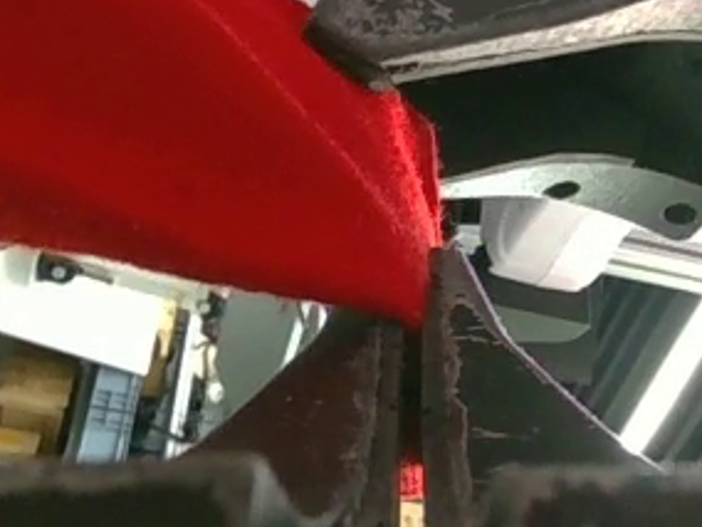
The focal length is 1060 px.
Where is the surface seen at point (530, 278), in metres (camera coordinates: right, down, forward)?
(0.084, 0.006, 0.494)

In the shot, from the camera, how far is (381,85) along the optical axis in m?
0.161

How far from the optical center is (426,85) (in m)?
0.210

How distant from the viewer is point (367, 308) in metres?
0.116

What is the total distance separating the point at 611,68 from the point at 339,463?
172 mm

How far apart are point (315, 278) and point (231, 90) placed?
2.3cm

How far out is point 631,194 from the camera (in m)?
0.239

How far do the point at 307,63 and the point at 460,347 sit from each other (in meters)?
0.063

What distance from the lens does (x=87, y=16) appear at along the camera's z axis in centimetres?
11.9

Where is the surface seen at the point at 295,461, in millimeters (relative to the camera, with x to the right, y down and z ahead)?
(-4, 14, 80)

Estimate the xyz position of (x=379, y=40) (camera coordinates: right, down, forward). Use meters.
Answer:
(0.004, -0.034, 0.158)

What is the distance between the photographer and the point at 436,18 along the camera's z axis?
164 millimetres

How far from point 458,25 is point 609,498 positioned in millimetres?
139

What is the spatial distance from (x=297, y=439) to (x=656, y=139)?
0.172 metres

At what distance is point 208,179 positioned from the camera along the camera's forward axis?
118 millimetres

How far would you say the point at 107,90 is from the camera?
11.8 cm

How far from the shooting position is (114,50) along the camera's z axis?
119 millimetres
